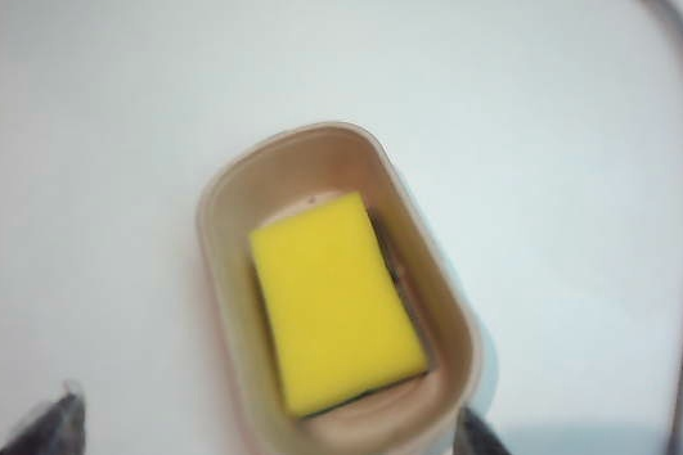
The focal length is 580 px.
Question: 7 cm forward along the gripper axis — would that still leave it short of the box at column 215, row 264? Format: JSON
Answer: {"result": true}

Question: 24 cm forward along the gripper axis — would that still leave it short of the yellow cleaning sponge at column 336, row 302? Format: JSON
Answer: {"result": false}

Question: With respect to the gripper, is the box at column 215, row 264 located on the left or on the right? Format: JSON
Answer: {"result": "left"}

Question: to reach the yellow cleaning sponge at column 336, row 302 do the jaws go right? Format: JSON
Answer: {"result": true}

